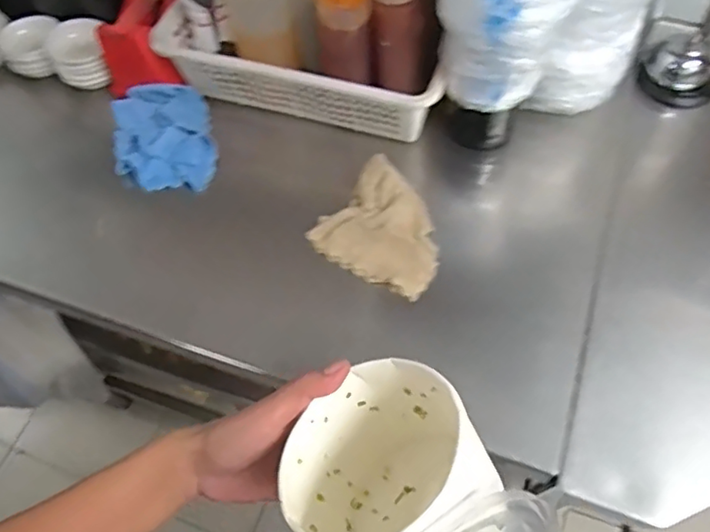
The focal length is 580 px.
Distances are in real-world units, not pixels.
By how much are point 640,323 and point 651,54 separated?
0.308 m

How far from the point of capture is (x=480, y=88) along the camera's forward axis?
1.763 feet

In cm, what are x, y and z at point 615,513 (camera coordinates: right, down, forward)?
(19.5, 18.6, 43.7)

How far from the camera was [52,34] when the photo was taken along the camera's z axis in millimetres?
690

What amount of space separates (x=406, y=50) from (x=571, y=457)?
0.388 m

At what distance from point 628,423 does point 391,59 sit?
1.267ft

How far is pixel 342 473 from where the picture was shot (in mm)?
356

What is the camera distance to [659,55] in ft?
2.057

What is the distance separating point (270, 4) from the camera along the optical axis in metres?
0.569

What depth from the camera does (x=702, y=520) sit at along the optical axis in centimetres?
116.2

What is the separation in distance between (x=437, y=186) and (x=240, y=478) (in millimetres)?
424

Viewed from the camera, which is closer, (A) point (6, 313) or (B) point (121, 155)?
(B) point (121, 155)

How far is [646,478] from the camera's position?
17.78 inches

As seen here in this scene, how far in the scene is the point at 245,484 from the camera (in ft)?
1.181

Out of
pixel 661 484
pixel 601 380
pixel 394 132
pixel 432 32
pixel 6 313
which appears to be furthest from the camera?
pixel 6 313

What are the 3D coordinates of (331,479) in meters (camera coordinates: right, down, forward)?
(-0.014, 0.128, 0.349)

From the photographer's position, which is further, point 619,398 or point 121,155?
point 121,155

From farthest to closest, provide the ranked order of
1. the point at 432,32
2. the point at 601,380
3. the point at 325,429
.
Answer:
the point at 432,32
the point at 601,380
the point at 325,429

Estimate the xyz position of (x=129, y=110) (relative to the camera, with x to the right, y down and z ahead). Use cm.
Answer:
(-25.2, -17.4, 65.0)

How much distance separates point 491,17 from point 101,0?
0.490 meters

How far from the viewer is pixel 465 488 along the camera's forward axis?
0.271 meters

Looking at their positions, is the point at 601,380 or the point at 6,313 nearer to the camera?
the point at 601,380

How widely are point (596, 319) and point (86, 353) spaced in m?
0.822
